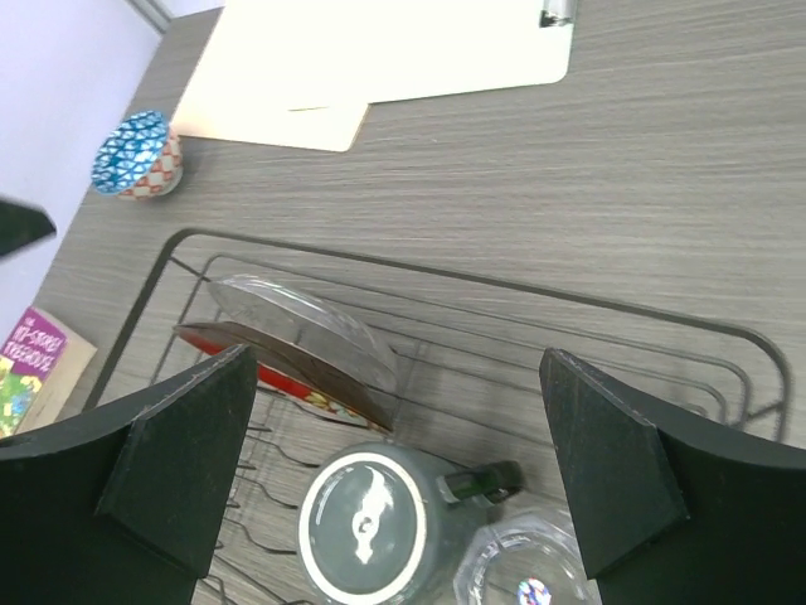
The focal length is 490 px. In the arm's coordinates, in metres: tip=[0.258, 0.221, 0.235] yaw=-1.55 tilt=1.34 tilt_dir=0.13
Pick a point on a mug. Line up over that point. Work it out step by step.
Mug: pixel (391, 513)
Spot straight below the gripper: (536, 457)
Gap right in the image: about -0.053 m
Gap up in the image: about -0.038 m
Image right, in the arm's axes = (cos(yaw), sin(yaw)) = (cos(-1.55), sin(-1.55)) = (0.021, -1.000)
Image up, in the arm's axes = (-sin(yaw), cos(yaw)) = (1.000, 0.021)
Move = gap right * image right + gap up * image up = -0.053 * (0.021, -1.000) + (-0.038) * (1.000, 0.021) = (-0.039, 0.052) m
Goal = tip + move = (0.258, 0.221) + (-0.039, 0.052) = (0.219, 0.273) m
Length of the move = sqrt((-0.039)^2 + 0.052^2) = 0.065 m
Already lined up (within 0.02 m)? 0.065 >= 0.02, so no
